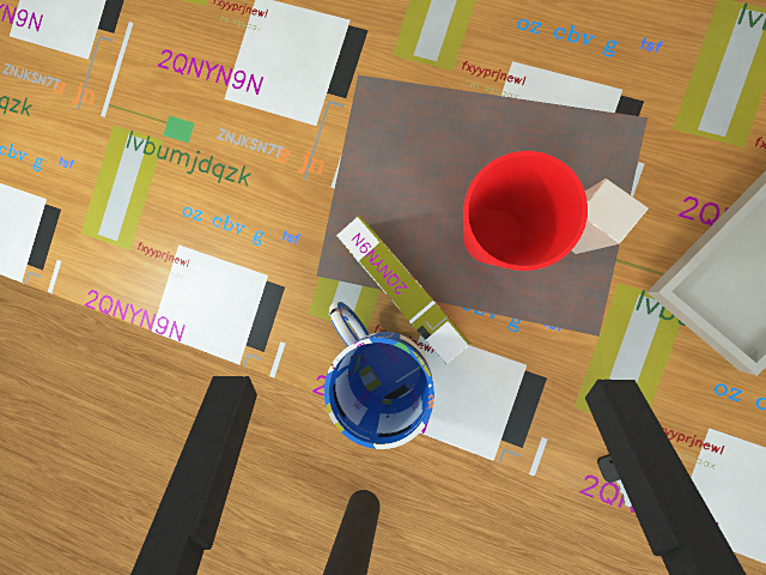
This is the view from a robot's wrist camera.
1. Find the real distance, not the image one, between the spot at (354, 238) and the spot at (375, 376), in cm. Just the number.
13.6
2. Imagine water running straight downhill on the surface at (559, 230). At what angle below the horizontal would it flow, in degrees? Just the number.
84
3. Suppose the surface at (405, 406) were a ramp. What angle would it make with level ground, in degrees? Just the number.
82
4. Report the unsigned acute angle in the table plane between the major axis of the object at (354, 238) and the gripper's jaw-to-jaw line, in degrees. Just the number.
49
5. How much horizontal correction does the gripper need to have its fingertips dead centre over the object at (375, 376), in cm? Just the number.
5.7
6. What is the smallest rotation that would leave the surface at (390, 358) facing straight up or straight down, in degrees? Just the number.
0
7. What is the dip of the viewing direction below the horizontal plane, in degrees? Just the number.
84
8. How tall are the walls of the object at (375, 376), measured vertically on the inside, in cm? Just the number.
8.6
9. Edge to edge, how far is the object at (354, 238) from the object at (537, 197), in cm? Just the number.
4.9
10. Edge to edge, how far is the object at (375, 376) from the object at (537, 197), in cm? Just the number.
8.2
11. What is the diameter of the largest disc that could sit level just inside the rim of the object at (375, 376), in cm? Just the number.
7.4
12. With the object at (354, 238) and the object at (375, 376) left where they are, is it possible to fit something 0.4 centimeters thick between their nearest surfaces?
Yes.
